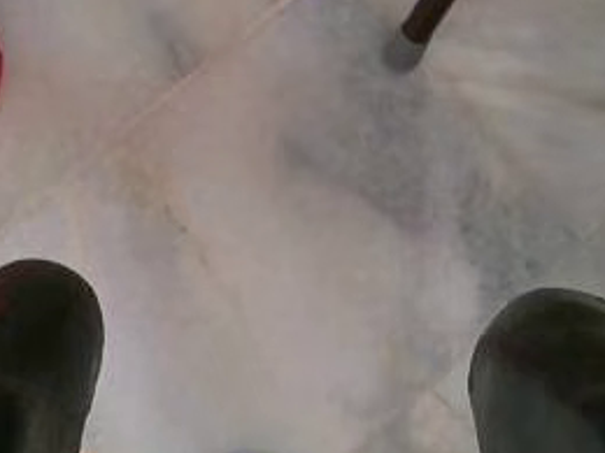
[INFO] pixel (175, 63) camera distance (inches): 27
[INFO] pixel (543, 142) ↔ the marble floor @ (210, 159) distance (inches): 10
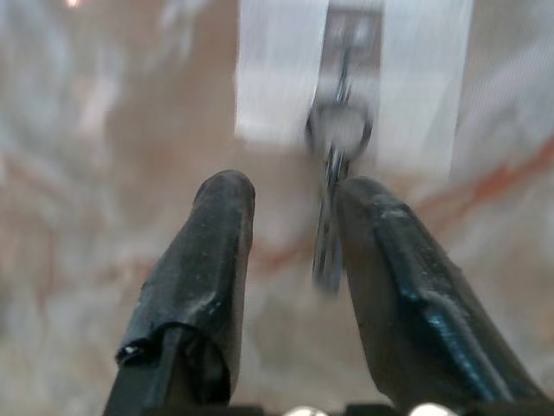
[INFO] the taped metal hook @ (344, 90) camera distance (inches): 6
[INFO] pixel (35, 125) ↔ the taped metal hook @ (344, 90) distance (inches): 6
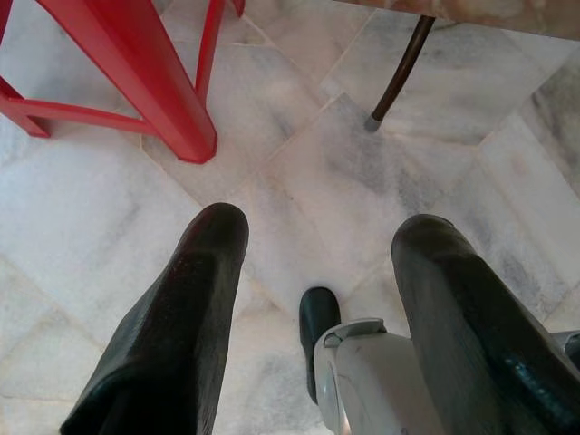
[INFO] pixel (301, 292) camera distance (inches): 26
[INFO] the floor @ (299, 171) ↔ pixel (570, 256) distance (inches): 21
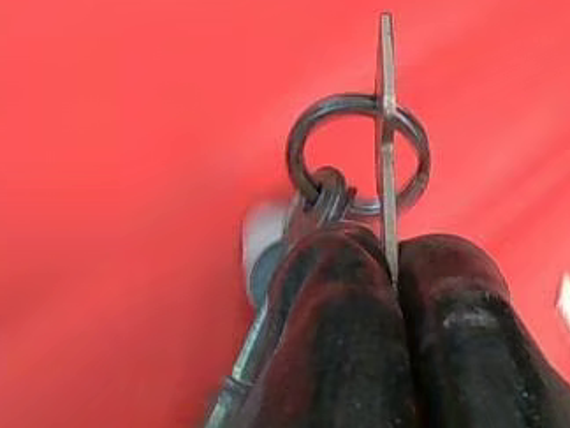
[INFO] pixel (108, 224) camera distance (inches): 6
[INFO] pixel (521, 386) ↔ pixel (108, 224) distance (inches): 4
